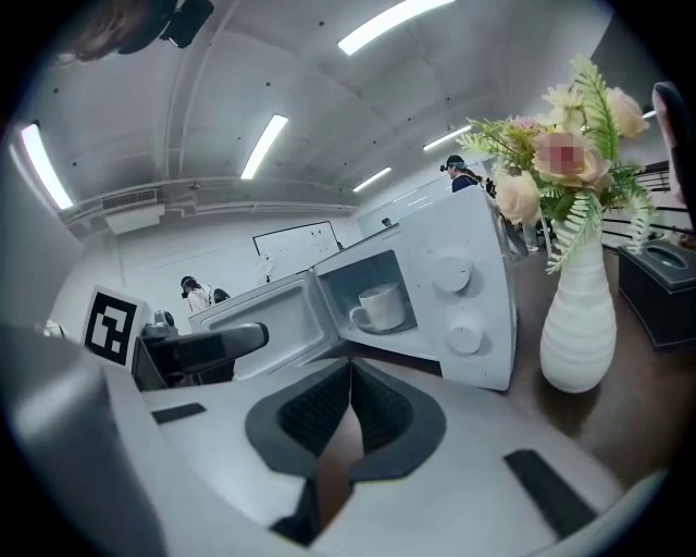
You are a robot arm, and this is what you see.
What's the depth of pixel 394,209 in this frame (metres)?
approximately 5.150 m
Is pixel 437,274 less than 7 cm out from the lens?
no
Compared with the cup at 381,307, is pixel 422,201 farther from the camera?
yes
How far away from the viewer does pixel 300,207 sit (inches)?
approximately 159.9 in
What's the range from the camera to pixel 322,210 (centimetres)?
approximately 477.9 cm
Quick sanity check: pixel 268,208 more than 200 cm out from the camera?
yes
